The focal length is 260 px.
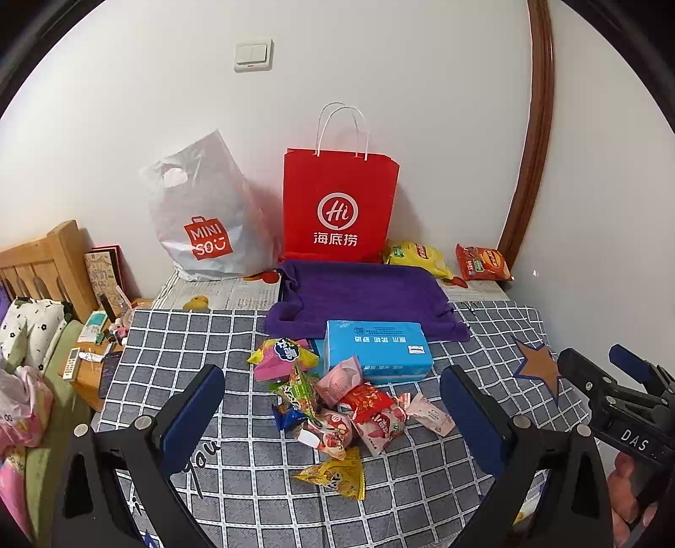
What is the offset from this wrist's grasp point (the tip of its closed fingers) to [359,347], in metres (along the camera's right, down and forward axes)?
(0.038, 0.042, 0.228)

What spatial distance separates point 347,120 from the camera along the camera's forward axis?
50.5 centimetres

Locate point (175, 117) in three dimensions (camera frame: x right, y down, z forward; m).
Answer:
(-0.383, -0.426, 0.437)

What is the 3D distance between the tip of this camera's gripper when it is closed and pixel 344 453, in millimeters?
178

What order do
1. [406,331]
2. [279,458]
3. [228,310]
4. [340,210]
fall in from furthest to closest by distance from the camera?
[340,210] → [228,310] → [406,331] → [279,458]

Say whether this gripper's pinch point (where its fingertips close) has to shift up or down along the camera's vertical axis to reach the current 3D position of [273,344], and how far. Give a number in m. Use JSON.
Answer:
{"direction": "down", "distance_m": 0.034}

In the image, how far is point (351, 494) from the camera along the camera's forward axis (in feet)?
0.751

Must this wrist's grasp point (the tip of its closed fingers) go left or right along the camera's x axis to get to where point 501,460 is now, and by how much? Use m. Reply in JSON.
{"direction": "right", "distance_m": 0.051}

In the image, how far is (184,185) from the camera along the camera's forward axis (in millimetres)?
372

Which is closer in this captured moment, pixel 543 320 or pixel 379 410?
pixel 379 410

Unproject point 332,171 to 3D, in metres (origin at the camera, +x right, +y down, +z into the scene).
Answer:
(-0.001, -0.235, 0.464)

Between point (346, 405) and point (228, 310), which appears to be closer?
point (346, 405)

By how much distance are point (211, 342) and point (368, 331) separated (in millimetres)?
263

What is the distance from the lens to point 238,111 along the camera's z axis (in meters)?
0.463

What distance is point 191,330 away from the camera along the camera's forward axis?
0.411 m

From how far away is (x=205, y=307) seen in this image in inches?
18.51

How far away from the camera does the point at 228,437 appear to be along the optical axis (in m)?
0.276

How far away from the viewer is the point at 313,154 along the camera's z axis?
455 mm

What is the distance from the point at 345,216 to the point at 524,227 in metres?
0.589

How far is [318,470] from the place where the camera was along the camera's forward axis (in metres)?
0.226

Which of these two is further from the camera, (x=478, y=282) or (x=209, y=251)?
(x=478, y=282)

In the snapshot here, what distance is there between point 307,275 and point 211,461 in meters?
0.425

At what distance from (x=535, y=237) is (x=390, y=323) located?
60.5 cm

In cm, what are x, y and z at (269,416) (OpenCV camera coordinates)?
(-8.5, 16.8, 31.7)

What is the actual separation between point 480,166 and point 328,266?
51.9cm

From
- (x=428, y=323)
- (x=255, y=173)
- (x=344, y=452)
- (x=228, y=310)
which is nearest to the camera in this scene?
(x=344, y=452)

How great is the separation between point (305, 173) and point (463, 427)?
487 mm
